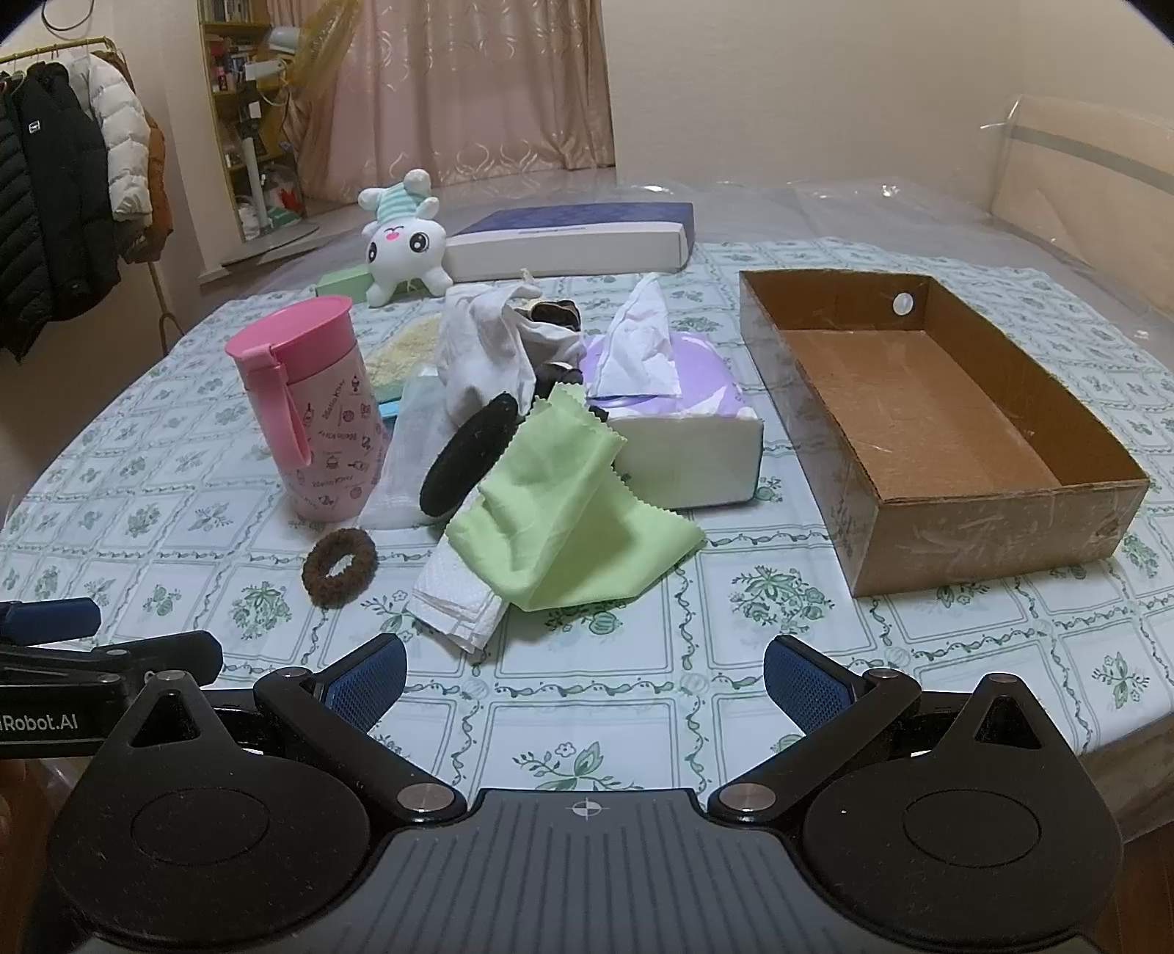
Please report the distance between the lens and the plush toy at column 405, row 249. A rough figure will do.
Approximately 65 centimeters.
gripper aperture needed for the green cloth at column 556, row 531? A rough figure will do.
Approximately 8 centimeters.
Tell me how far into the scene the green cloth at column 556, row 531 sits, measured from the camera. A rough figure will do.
Approximately 25 centimeters.
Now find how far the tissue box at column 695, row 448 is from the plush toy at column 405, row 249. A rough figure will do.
Approximately 56 centimeters.
